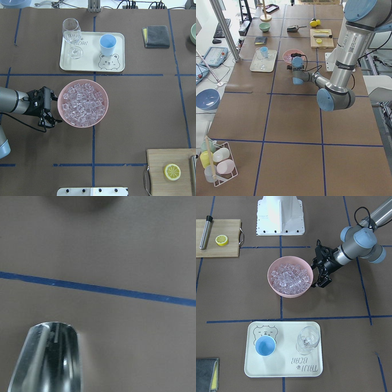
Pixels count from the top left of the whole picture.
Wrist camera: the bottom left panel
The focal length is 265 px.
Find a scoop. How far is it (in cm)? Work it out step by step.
Position in the image: (46, 376)
Edge pixels: (8, 386), (82, 386)
Size in pixels = 82 - 8 = 74 px
Physical size: about 10.1 cm
Distance = focal length * physical size / size in pixels = 265 * 10.1 / 74 = 36.2 cm
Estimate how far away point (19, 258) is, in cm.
40.4
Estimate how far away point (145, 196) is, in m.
0.398
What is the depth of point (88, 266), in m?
0.397
